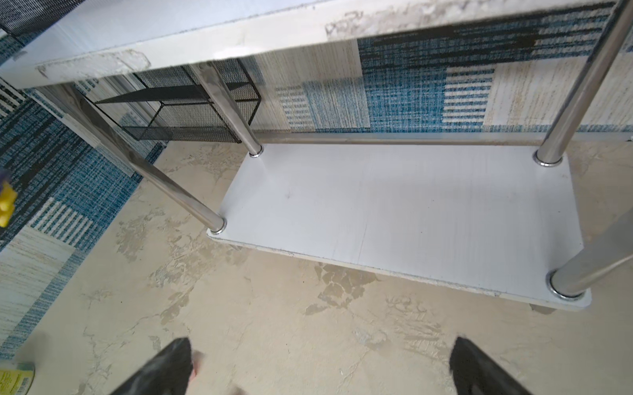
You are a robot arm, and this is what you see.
Operator: The surface at (426, 99) — depth? Use centimetres. Just the number.
Robot: 49.2
Operator: If I'm looking through this camera, how far away is the surface at (196, 167)? Use centimetres. Just the number.
Robot: 68.3
Operator: Is the surface at (203, 301) more remote from the camera than the surface at (197, 209)?
Robot: Yes.
Operator: need distance the surface at (544, 358) to the surface at (426, 99)
Use centimetres. Just the number.
Robot: 39.6
Operator: Now find how far the surface at (450, 383) is from the surface at (196, 167). Use centimetres. Just the number.
Robot: 65.4
